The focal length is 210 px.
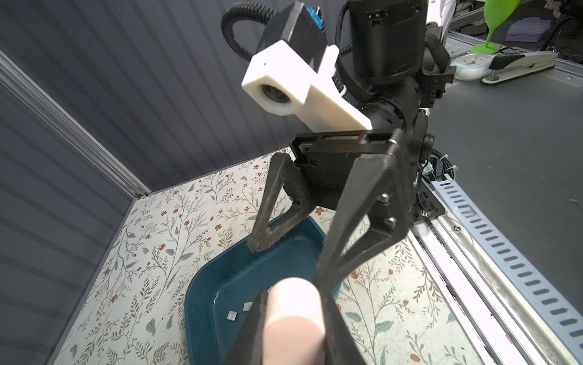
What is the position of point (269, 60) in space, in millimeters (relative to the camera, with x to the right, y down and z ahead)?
(-11, -58, 106)

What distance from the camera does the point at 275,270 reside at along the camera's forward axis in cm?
39.4

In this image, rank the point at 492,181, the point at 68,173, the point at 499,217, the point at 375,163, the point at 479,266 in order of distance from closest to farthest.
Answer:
the point at 375,163, the point at 479,266, the point at 499,217, the point at 492,181, the point at 68,173

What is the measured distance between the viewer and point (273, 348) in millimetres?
69

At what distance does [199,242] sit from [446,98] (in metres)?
0.746

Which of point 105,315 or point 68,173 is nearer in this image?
point 105,315

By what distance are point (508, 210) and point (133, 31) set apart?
31.99 inches

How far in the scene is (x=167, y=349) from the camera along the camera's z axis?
361mm

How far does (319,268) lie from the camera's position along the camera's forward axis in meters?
0.119

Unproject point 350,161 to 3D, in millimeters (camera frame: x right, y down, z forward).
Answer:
(41, -14, 146)

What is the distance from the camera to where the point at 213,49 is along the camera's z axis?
0.510 metres

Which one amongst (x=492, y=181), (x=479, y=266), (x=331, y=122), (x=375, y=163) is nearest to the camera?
(x=375, y=163)

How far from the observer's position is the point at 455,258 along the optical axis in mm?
332

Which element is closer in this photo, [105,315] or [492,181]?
[492,181]

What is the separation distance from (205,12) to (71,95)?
40.6 cm

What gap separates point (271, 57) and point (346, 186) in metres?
0.079

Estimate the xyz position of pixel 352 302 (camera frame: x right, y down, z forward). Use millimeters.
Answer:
(97, 176, 328)

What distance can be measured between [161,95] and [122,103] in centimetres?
10.7

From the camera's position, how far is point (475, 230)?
1.126 ft

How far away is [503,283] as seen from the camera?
29.0 centimetres

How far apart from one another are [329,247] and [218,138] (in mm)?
627

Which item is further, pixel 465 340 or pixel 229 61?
pixel 229 61

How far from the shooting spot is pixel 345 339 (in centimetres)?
6.6
